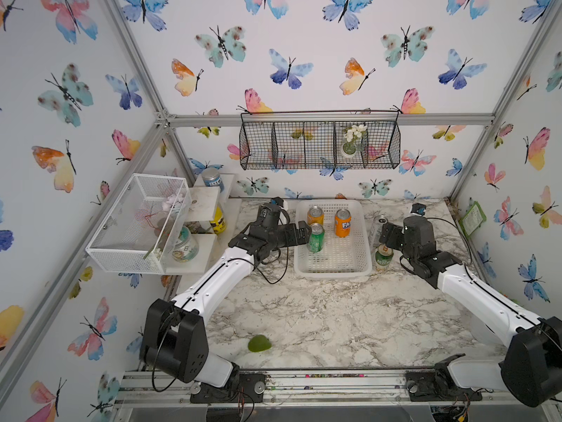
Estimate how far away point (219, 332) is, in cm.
85.4
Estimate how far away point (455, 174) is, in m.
1.167
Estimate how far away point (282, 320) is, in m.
0.881
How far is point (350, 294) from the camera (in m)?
0.939
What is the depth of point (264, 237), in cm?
64.9
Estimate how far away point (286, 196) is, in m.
1.249
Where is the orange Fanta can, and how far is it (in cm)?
(342, 217), 101.6 cm
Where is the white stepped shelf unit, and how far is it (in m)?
(224, 198), 1.021 m
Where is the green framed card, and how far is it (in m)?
(475, 216), 1.103 m
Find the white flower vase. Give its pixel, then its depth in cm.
(354, 136), 90.9 cm
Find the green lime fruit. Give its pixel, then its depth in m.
(261, 341), 0.821 m
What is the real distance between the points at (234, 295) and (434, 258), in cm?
67.3
